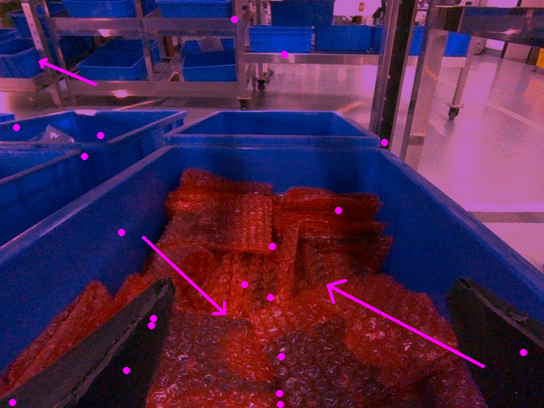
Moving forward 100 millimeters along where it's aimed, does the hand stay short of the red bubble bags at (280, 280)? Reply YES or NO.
YES.

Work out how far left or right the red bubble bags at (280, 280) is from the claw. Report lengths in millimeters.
9 millimeters left, more or less.

